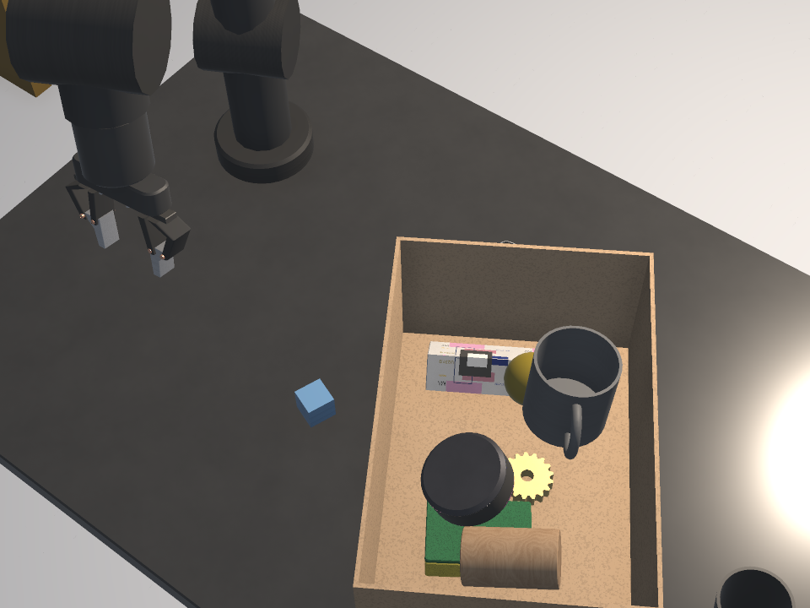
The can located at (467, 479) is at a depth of 1.17 meters.
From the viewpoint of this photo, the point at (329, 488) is 1.30 meters away.
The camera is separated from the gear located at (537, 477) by 1.28 meters.
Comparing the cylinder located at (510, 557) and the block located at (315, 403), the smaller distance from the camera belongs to the cylinder.
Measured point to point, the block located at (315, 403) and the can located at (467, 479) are 0.23 meters apart.
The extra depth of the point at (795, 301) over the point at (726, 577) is 0.31 meters.
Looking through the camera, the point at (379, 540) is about 1.26 meters away.
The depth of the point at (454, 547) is 1.21 meters.
